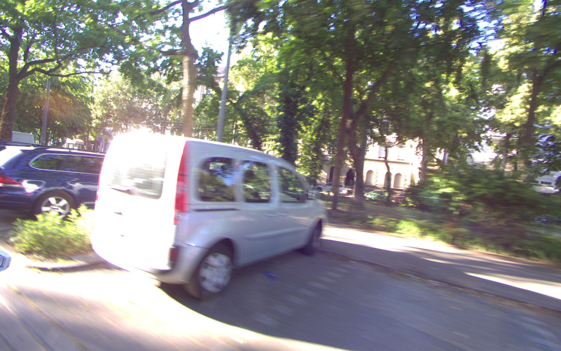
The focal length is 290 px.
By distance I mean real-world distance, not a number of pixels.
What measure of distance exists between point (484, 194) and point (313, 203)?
5.50 meters

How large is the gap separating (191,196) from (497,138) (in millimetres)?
43637

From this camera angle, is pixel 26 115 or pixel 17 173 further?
pixel 26 115

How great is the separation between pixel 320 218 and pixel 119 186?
11.8 ft

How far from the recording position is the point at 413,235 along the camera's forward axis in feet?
27.5

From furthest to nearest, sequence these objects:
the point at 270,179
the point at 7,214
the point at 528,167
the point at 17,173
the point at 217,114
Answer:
the point at 217,114
the point at 528,167
the point at 7,214
the point at 17,173
the point at 270,179

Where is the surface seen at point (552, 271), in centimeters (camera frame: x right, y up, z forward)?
(587, -182, 623)

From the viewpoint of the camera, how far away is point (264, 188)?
4.18 m

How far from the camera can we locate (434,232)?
8.21m

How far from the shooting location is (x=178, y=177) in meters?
2.73

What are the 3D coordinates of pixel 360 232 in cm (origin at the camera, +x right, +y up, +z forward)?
(226, -135, 829)

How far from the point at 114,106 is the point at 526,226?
41.8 metres

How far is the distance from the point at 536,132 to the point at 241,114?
38.9 feet

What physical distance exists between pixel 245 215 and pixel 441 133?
14378mm

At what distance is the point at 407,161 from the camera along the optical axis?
40193 millimetres

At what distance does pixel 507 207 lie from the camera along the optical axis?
25.2ft

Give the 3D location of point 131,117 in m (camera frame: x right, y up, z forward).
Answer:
(-20.08, 8.50, 38.65)

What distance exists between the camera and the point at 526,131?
347 inches

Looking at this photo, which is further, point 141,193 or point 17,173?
point 17,173

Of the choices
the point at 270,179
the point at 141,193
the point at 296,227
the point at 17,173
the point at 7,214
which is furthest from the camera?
the point at 7,214

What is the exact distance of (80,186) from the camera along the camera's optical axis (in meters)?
6.15

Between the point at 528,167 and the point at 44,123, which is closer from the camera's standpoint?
the point at 528,167

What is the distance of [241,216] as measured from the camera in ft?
11.8
